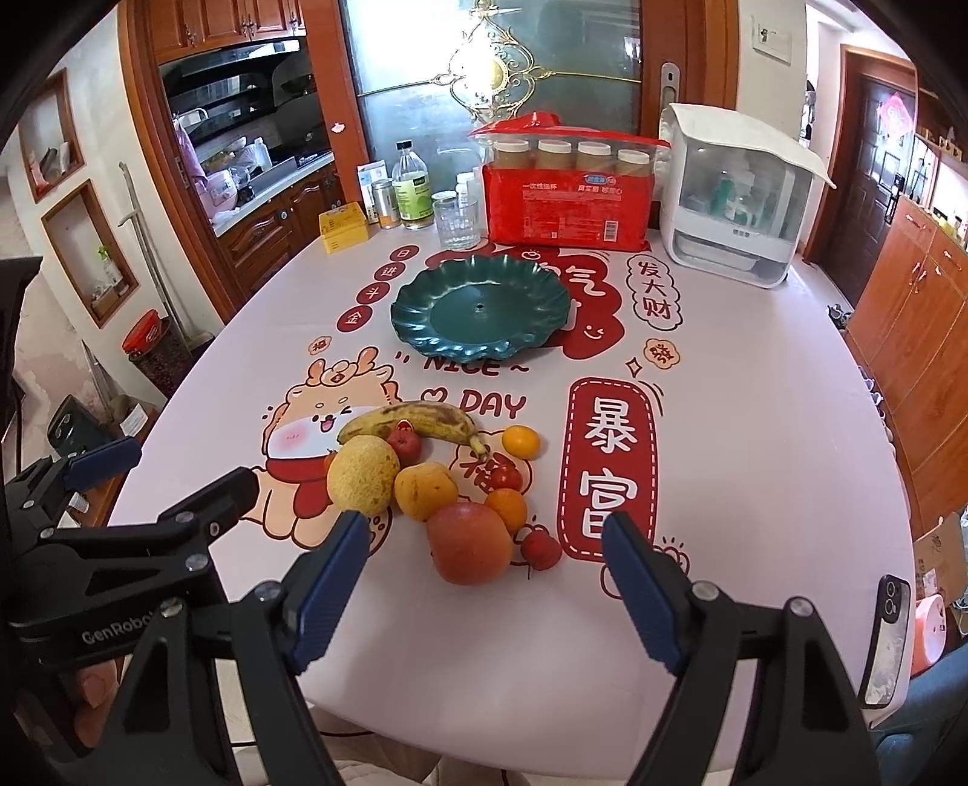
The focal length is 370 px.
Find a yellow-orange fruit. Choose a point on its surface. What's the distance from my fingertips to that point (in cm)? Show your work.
Where the fingertips would meet: at (488, 517), depth ≈ 12.9 cm
Yellow-orange fruit: at (426, 490), depth ≈ 28.7 cm
Ahead = object depth - fingertip depth = 28.7 - 12.9 = 15.8 cm
Right of the fingertips ≈ -4.8 cm
Down from the fingertips ≈ 2.3 cm
Straight-line distance = √(ahead² + right² + down²) = √(15.8² + (-4.8)² + 2.3²) = 16.7 cm
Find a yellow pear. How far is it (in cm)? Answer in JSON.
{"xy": [362, 475], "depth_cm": 28.5}
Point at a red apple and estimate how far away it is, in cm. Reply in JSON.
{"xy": [471, 543], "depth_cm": 25.0}
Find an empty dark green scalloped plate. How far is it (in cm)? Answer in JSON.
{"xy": [480, 312], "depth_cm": 48.6}
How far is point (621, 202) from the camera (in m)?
0.508
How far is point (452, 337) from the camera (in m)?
0.462
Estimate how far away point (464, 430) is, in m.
0.353
